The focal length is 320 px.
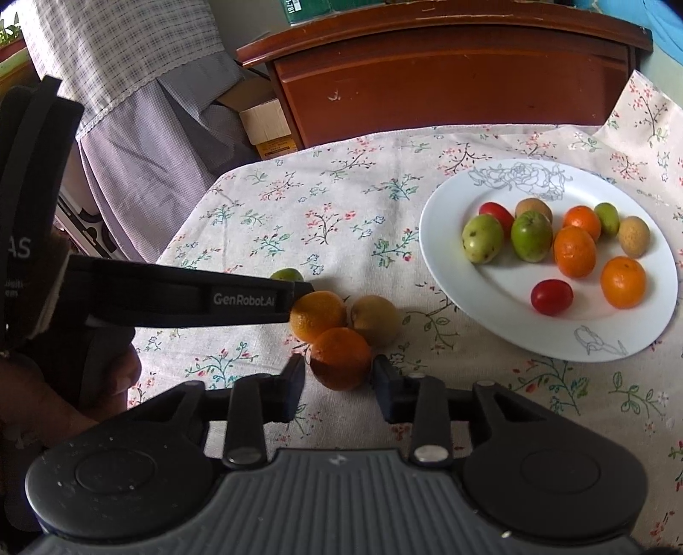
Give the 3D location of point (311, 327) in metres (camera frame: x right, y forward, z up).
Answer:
(-0.014, 0.173, -0.022)

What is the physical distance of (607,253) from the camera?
0.16m

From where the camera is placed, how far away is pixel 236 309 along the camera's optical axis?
4.99 inches

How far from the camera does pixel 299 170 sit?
1.181 ft

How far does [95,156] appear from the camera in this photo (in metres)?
0.44

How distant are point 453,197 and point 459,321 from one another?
0.360 ft

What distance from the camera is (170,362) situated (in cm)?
21.5

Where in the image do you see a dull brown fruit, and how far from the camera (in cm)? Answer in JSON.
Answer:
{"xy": [376, 318], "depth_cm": 16.8}

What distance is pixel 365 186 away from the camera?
293mm

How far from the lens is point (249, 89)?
56.8 centimetres

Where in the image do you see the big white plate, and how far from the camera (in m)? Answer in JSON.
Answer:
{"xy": [444, 255], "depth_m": 0.194}

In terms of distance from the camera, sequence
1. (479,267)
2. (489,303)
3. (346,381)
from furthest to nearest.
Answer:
(479,267)
(489,303)
(346,381)

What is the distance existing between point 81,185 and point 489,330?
2.677ft

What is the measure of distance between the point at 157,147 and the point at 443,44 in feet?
1.57

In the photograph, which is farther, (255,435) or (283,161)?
(283,161)

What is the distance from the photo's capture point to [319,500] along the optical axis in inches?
1.78

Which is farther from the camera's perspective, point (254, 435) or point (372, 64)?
point (372, 64)

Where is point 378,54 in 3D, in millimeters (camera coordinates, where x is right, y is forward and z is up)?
(44, 270, 247)

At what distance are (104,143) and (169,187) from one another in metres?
0.17
